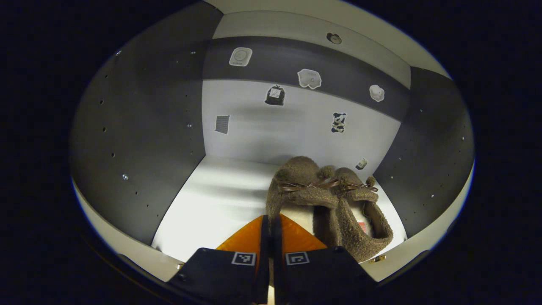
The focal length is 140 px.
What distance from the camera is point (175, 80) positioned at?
0.456 feet

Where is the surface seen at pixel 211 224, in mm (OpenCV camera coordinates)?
(-104, 142, 194)

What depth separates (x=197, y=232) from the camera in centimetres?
16.8

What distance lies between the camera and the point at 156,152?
0.144 metres

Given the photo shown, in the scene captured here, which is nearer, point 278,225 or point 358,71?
point 278,225

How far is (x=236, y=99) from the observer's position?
9.55 inches

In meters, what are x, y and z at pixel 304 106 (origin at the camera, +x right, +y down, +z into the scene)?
(0.068, -0.106, 0.248)

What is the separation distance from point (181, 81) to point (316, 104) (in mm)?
254

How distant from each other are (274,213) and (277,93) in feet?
0.748

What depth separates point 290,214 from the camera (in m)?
0.154

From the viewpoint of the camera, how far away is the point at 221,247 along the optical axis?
0.069m

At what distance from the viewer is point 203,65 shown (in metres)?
0.190

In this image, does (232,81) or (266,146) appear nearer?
(232,81)

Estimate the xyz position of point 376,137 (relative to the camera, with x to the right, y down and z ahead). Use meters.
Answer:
(0.262, -0.047, 0.259)

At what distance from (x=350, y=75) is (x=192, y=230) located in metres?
0.439

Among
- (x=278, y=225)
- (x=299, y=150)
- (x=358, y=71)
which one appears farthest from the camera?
(x=299, y=150)

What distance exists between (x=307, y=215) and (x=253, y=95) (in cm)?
25.0

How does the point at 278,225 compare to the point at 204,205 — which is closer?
the point at 278,225

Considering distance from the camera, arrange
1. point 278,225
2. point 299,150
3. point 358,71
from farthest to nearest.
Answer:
point 299,150
point 358,71
point 278,225

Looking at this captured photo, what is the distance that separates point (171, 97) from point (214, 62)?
0.119 m

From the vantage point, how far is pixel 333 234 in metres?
0.116

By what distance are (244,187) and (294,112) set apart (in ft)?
0.684

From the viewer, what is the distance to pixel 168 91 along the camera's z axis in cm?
13.6
